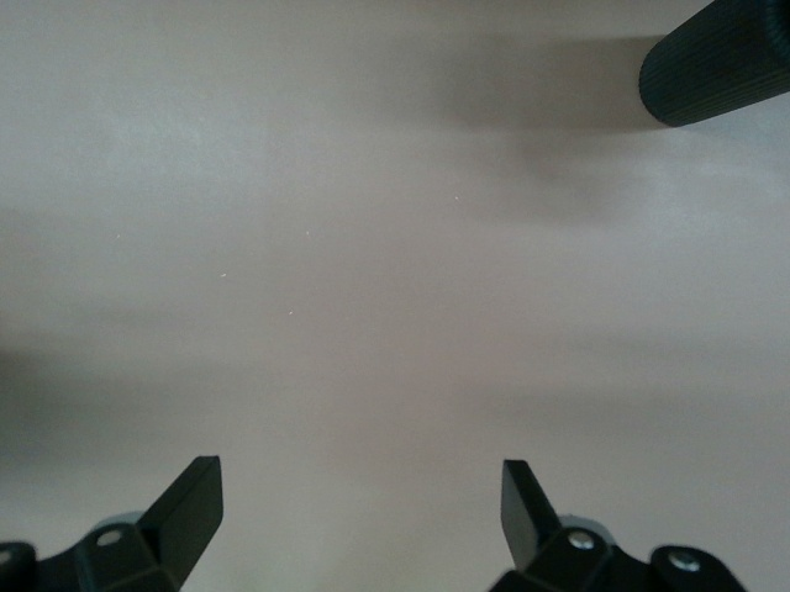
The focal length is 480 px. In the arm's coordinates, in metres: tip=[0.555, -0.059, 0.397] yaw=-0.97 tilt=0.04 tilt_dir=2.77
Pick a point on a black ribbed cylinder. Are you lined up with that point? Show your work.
Black ribbed cylinder: pixel (719, 63)
Where the gripper would land: (397, 301)
Gap right in the image ≈ 0.260 m
Gap up in the image ≈ 0.208 m
Image right, in the arm's axes = (cos(yaw), sin(yaw)) = (cos(-0.97), sin(-0.97)) = (0.565, -0.825)
Image up, in the arm's axes = (-sin(yaw), cos(yaw)) = (0.825, 0.565)
Move = gap right * image right + gap up * image up = 0.260 * (0.565, -0.825) + 0.208 * (0.825, 0.565) = (0.319, -0.097) m
New position = tip + move = (0.555, -0.059) + (0.319, -0.097) = (0.874, -0.156) m
Length of the move = sqrt(0.319^2 + (-0.097)^2) = 0.333 m
Lined up (within 0.02 m)? 0.333 >= 0.02, so no
